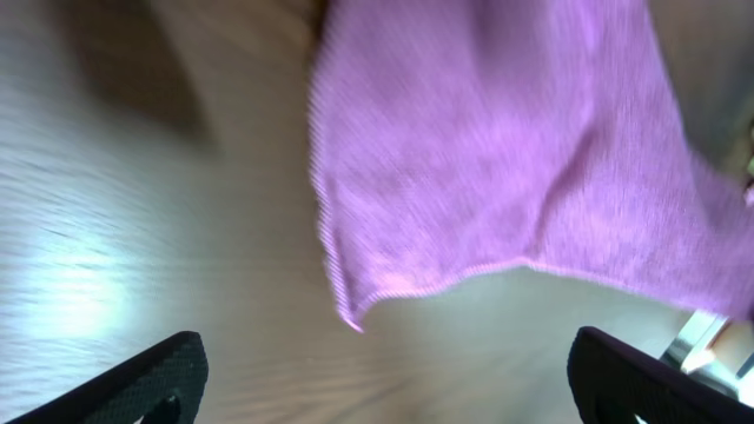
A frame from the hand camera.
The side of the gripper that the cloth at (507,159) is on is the right.
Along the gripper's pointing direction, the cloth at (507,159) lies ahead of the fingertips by 12.4 centimeters.
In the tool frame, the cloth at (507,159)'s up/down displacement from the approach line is 0.8 centimeters up.
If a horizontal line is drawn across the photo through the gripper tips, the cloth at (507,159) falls above it.
